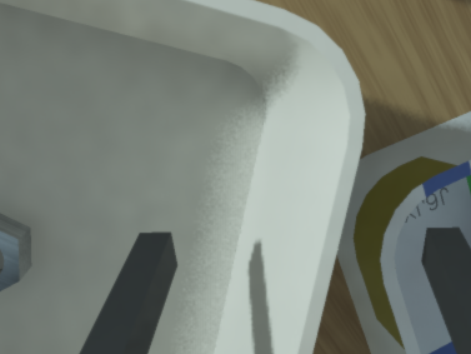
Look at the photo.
Estimate how much forward motion is left before the fingertips draw level with the bin seen at (109, 163). (Unit: mm)
=> 44 mm
Question for the scene: gripper goes 130 mm ahead in its facing direction — is the surface at (251, 129) still beyond it? (Y/N)
=> N
Estimate the left/right move needed to align the gripper with the bin seen at (109, 163). (Unit: mm)
=> left by 70 mm
how much left or right till im lined up with the surface at (247, 151)
(Unit: mm)
=> left by 20 mm
